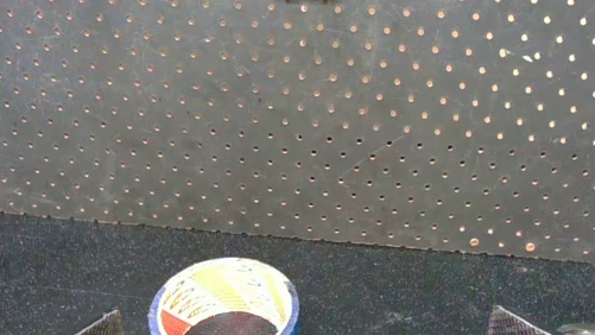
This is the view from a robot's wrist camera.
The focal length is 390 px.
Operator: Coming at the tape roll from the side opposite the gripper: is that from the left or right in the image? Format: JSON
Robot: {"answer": "left"}
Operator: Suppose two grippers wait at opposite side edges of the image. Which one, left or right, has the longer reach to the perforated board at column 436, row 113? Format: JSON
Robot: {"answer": "left"}
